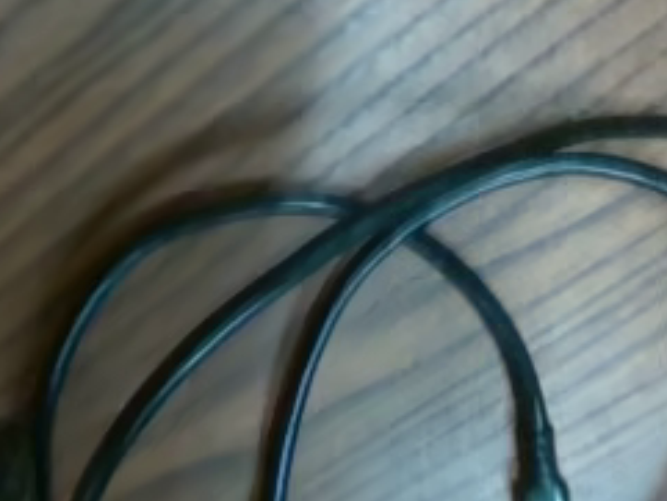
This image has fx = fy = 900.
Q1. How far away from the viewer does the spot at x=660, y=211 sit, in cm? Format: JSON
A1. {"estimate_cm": 18.9}

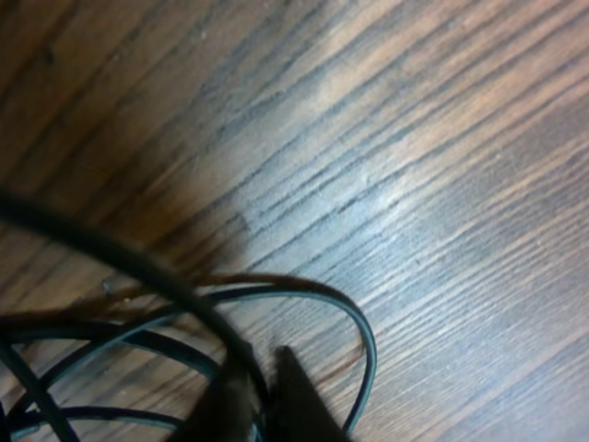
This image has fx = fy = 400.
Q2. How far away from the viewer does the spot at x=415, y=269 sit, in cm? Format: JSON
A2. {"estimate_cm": 12.5}

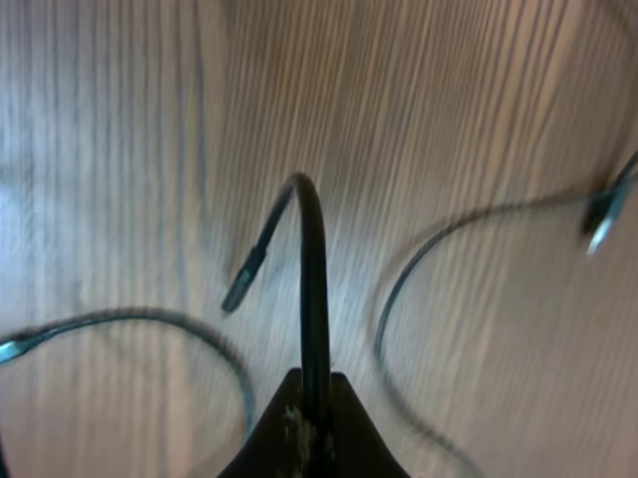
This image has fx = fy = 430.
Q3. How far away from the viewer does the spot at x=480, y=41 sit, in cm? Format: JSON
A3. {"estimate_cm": 20.6}

